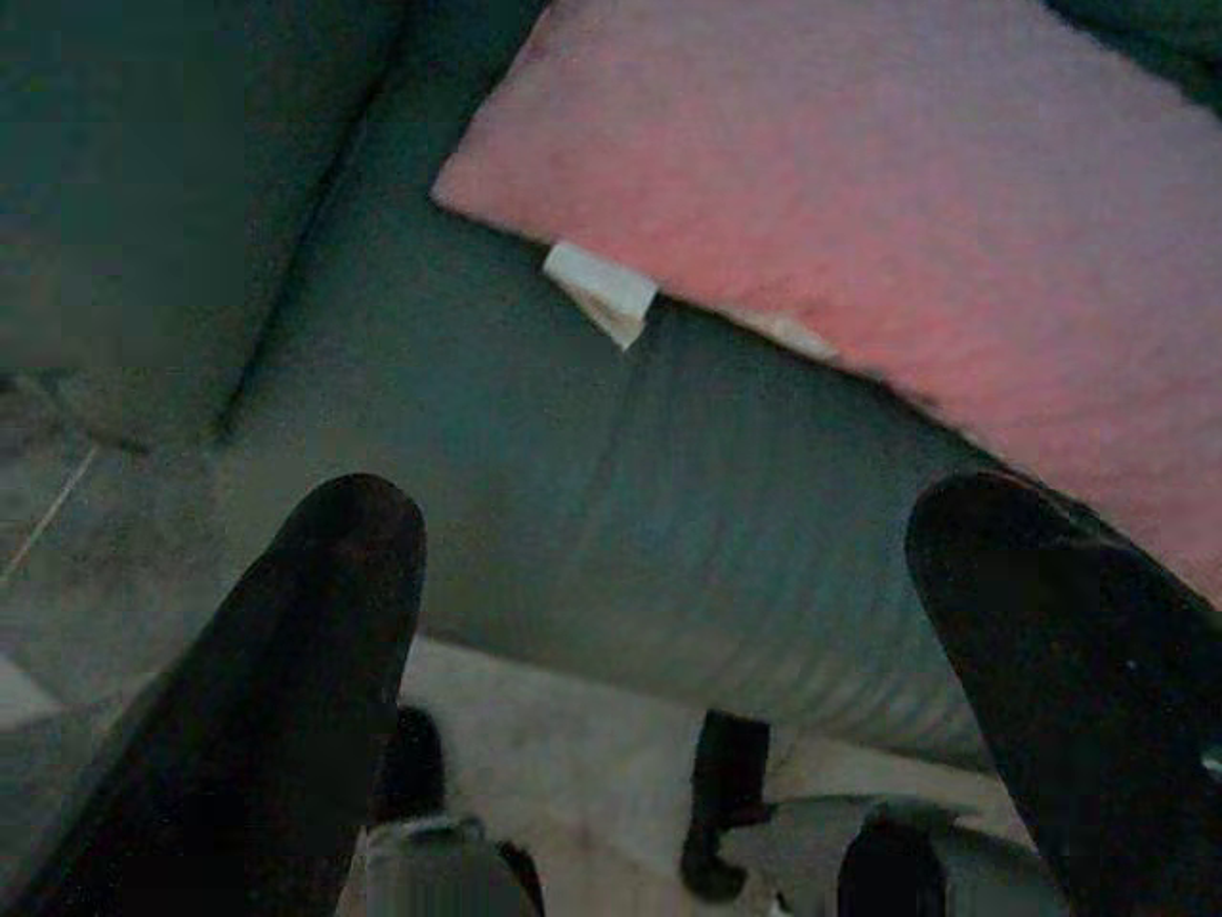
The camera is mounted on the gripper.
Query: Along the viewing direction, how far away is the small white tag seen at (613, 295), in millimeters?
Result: The depth is 323 millimeters.
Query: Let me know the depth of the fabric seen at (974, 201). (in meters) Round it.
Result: It's roughly 0.32 meters from the lens.
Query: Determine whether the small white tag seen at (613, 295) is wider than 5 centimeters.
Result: No.
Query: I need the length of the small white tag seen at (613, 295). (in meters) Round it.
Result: 0.05 meters end to end.
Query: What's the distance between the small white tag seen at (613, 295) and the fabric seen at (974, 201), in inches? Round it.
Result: roughly 6 inches
